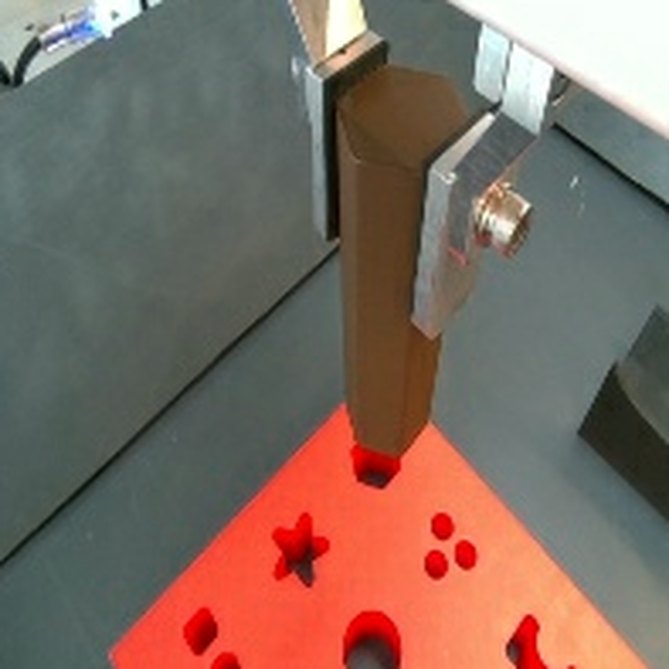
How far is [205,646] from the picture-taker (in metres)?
0.345

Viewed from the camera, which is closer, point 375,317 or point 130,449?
point 375,317

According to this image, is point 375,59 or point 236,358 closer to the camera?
point 375,59

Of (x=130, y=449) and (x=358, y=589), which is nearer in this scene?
(x=358, y=589)

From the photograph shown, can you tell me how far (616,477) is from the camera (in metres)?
0.404

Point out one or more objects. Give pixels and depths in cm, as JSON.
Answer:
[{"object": "red block", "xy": [409, 619], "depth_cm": 31.8}]

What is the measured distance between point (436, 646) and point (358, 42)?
0.873 feet

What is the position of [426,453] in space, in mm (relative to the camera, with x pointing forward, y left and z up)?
(367, -64, -62)

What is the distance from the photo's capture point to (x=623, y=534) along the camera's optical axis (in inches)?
15.09

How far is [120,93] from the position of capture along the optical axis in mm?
415

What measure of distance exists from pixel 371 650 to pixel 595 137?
0.470 m

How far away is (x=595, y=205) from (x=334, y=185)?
480 millimetres

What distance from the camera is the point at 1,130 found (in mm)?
379

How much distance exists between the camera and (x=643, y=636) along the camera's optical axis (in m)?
0.350

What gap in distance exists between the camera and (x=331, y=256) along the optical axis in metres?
0.520

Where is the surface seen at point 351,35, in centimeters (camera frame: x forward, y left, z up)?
(13.7, -0.4, 5.7)

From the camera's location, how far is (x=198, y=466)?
1.397ft

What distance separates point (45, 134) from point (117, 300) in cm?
10.0
